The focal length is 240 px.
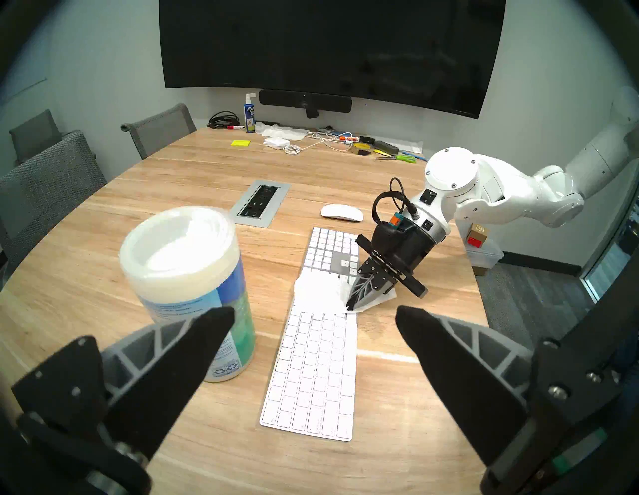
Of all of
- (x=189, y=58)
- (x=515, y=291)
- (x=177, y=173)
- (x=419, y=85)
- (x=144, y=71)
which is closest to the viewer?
(x=177, y=173)

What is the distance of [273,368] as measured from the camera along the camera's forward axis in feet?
1.092

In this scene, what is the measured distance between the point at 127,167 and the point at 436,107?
2098 millimetres

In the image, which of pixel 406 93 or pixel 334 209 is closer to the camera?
pixel 334 209

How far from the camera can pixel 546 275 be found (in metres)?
1.693

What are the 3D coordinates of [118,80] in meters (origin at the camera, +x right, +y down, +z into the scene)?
(-1.292, -1.078, 1.242)

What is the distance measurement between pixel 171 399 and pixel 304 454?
0.895ft

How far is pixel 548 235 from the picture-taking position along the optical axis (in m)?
1.465

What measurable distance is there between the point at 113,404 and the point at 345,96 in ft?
4.231

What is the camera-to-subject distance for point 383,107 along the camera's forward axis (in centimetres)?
119.3

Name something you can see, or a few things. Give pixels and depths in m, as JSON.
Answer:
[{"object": "mouse", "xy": [342, 211], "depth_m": 0.642}]

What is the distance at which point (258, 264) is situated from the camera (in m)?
0.486

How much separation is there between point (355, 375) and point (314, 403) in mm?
70

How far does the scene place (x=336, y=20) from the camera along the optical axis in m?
0.884

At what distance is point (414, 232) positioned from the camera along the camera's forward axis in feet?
1.140

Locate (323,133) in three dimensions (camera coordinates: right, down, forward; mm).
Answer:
(33, -601, 1260)

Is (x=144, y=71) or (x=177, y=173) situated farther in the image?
(x=144, y=71)

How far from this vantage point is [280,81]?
1.093 metres
